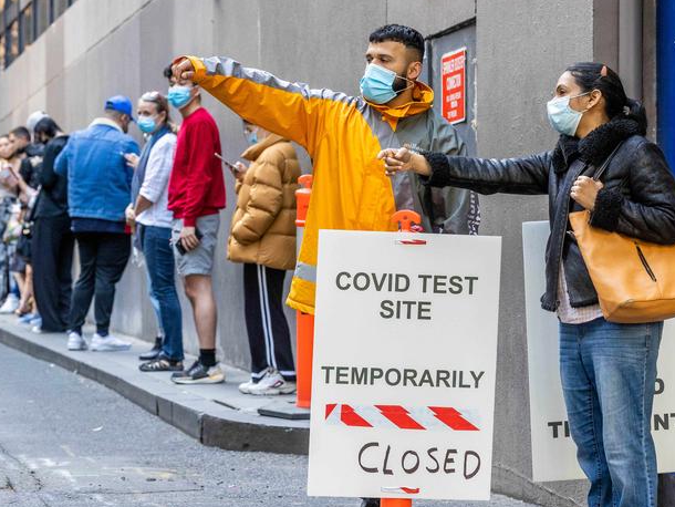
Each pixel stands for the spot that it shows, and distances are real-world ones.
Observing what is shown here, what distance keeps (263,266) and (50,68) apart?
19.8 metres

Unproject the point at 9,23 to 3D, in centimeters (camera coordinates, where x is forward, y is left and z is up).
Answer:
(4826, 723, 506)

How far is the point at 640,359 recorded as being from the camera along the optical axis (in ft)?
23.9

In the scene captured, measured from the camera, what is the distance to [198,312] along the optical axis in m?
15.6

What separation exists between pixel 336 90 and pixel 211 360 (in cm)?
237

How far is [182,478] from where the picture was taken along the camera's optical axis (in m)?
11.3

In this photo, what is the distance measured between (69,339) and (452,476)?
42.8 feet

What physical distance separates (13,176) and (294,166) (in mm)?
11864

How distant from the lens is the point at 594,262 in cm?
714

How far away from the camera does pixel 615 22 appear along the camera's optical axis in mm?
9111

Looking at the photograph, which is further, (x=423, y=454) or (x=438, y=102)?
(x=438, y=102)

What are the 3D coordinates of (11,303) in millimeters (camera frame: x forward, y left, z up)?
(28927, 4305, -665)

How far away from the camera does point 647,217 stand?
23.2ft

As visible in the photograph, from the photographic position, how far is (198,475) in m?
11.5

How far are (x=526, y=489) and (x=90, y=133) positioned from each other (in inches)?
382

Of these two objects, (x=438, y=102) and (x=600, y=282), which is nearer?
(x=600, y=282)

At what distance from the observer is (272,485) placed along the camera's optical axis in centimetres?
1108

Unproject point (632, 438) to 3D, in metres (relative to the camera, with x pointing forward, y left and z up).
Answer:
(7.29, -0.98, -0.62)

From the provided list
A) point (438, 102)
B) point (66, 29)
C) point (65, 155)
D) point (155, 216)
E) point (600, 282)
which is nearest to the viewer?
point (600, 282)

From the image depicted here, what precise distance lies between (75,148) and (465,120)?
8253mm

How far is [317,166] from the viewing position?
27.5ft

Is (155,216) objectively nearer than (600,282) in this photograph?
No

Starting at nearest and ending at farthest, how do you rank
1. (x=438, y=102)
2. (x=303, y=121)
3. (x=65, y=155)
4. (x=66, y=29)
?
(x=303, y=121) → (x=438, y=102) → (x=65, y=155) → (x=66, y=29)
